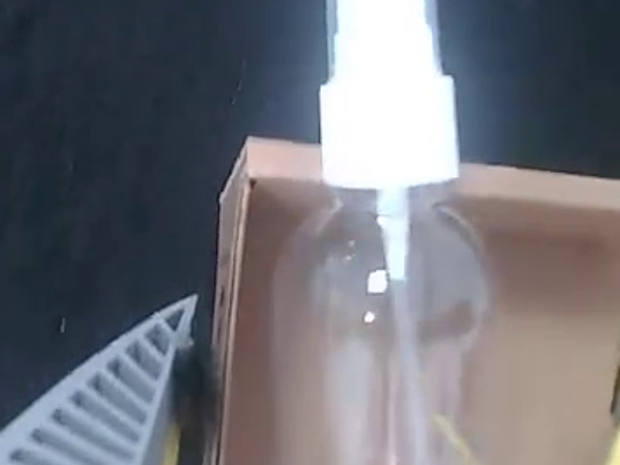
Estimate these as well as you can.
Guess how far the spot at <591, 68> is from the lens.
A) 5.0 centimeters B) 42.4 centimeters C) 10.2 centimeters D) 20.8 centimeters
D
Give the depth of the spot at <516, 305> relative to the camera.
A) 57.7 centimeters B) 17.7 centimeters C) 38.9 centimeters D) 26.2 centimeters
B
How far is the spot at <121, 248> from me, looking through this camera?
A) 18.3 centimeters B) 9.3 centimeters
A
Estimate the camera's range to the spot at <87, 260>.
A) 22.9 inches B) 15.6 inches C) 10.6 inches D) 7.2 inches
D
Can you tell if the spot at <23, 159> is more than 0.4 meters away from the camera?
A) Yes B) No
B
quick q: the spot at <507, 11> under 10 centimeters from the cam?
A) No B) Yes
A
